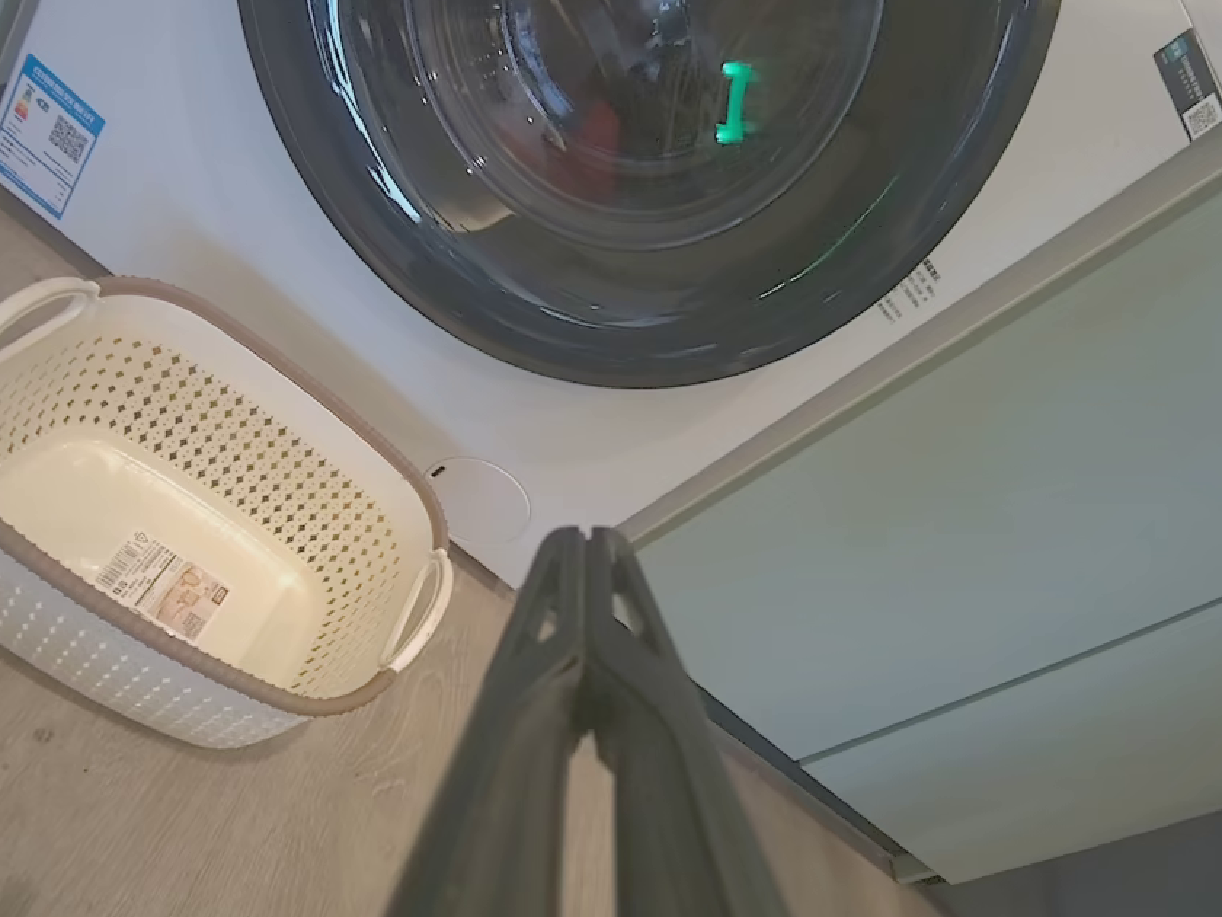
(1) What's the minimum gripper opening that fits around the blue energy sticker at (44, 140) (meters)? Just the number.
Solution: 0.075
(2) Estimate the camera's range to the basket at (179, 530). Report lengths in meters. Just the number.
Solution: 0.554
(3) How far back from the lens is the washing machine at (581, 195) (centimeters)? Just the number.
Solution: 52.2
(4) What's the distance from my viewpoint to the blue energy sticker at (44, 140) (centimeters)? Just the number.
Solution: 54.5
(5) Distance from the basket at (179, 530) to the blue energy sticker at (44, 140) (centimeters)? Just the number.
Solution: 32.5
